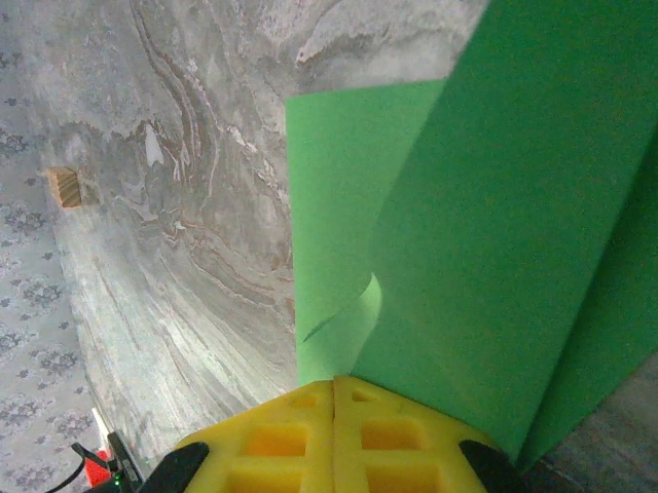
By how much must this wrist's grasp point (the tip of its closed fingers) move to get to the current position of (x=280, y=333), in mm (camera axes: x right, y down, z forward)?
(-16, -10, 24)

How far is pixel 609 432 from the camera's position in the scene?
0.173 feet

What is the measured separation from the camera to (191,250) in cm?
15.9

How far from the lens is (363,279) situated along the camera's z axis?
0.268ft

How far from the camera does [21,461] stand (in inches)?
24.41

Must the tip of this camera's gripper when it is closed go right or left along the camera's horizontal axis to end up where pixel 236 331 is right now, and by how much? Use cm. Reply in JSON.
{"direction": "left", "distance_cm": 3.4}

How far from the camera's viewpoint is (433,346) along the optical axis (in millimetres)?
70

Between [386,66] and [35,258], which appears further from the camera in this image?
[35,258]

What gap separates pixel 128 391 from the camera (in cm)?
35.5

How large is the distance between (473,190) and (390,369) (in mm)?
40

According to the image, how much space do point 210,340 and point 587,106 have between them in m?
0.15

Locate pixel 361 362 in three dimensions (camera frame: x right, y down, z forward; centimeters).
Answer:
(0.7, 2.5, 8.8)

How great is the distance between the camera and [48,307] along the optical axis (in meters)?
0.62

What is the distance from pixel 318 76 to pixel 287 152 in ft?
0.07

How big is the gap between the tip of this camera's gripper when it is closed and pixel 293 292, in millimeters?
29

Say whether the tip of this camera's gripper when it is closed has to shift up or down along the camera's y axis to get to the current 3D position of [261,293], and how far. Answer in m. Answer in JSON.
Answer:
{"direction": "up", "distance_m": 0.022}

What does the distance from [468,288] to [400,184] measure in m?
0.02

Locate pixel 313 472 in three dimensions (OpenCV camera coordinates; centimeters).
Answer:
(-0.2, 3.2, 5.6)

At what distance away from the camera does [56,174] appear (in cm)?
33.3

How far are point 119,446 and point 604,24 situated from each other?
0.58 meters

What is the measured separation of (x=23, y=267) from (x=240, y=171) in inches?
25.55

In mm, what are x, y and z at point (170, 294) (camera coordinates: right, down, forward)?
(-77, 23, 193)

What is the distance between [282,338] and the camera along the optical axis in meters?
0.12

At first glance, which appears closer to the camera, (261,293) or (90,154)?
(261,293)

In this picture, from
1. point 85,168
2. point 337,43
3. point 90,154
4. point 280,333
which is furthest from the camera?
point 85,168

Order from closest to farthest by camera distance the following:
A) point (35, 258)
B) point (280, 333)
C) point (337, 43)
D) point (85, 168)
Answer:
point (337, 43)
point (280, 333)
point (85, 168)
point (35, 258)

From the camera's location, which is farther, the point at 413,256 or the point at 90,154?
the point at 90,154
